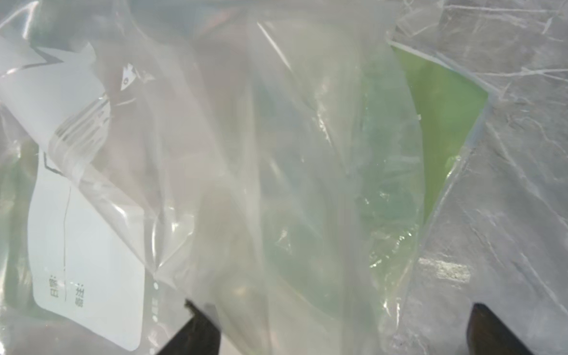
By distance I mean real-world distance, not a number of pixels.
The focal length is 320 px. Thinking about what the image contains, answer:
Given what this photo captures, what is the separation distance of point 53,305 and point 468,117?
0.267 meters

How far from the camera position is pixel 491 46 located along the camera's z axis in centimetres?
17.5

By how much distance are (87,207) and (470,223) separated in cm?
22.7

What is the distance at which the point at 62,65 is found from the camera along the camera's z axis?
21.0 cm

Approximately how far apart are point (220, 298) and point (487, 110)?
191 mm

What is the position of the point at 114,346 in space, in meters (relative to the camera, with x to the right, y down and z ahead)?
(-0.095, 0.090, 0.224)

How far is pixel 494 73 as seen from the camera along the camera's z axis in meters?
0.176

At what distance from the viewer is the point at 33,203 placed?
0.221 metres

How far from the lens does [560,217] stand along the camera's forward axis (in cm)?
17.6

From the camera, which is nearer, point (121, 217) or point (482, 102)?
point (482, 102)

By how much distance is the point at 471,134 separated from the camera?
0.595ft

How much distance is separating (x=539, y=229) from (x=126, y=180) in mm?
248

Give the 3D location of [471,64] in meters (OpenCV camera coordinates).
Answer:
(0.116, -0.065, 0.178)

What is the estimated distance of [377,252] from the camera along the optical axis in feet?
0.632

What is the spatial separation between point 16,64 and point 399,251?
9.73 inches

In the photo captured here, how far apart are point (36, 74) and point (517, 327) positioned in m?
0.319

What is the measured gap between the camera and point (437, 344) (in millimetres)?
196

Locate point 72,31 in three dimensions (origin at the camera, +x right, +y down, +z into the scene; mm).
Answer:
(-123, -82, 211)

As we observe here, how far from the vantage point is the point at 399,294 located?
19.7 cm

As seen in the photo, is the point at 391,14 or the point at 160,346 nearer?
the point at 391,14

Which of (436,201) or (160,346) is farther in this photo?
(160,346)
